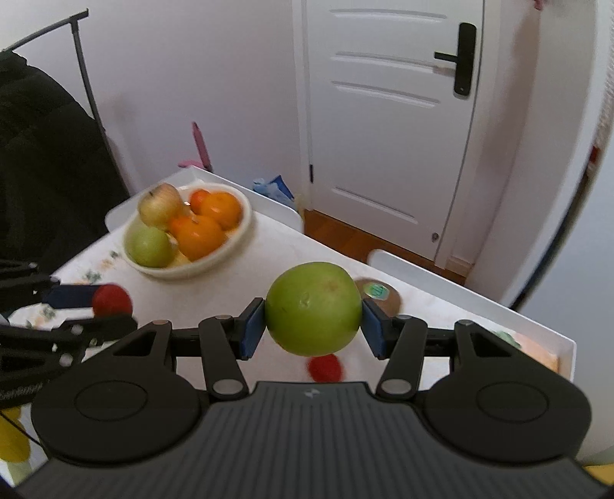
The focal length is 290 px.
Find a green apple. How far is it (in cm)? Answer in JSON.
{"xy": [312, 305], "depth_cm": 11.5}
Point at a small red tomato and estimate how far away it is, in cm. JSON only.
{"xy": [109, 300], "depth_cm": 14.8}
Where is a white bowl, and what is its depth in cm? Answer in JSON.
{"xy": [190, 269], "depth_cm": 31.1}
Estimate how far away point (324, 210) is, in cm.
165.1
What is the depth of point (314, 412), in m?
0.049
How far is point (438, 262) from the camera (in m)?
1.319
